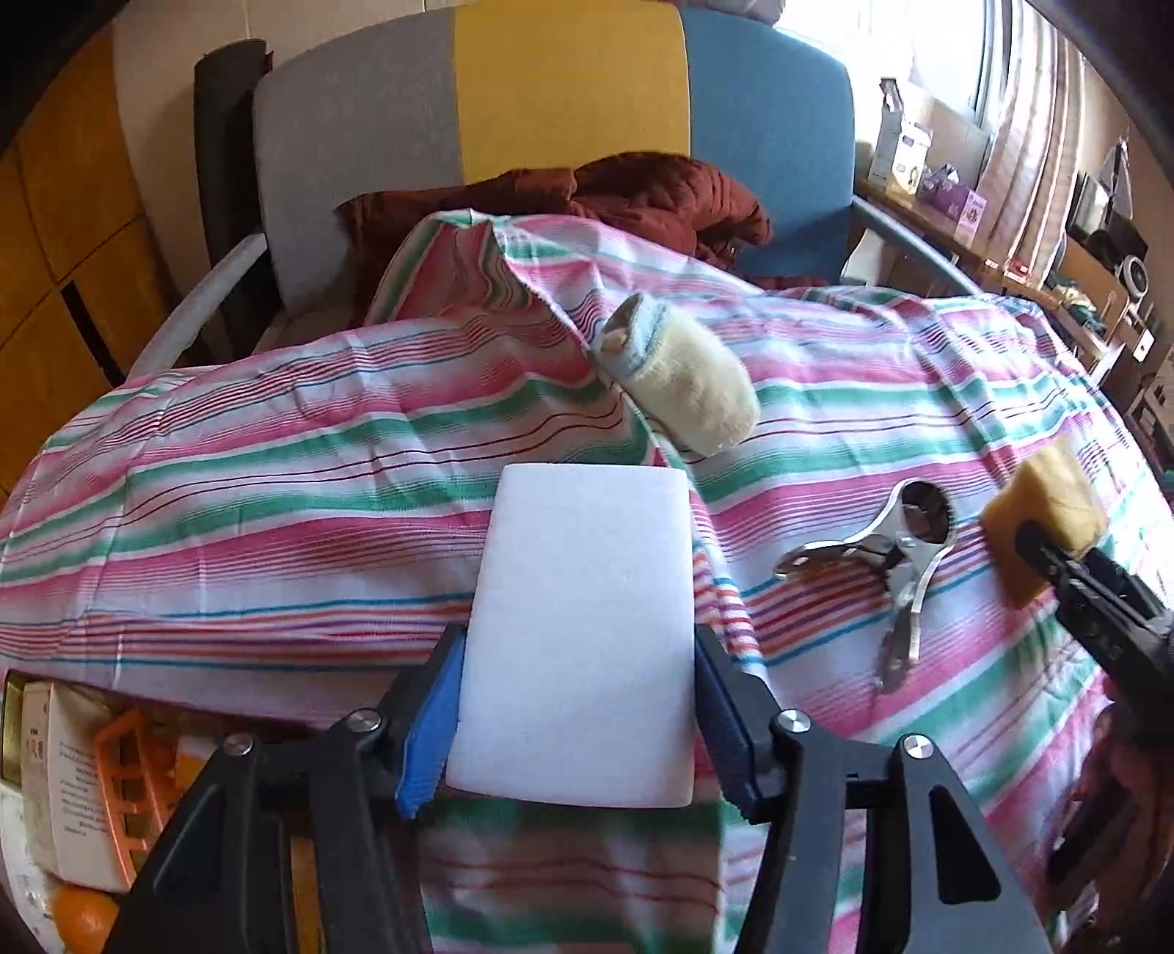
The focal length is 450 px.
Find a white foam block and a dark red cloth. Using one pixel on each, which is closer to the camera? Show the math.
White foam block: pixel (577, 684), depth ≈ 10.3 cm
Dark red cloth: pixel (679, 203), depth ≈ 39.6 cm
Comparison: 10.3 < 39.6
Closer to the camera: white foam block
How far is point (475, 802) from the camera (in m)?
0.114
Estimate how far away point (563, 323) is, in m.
0.211
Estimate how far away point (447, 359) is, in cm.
23.8
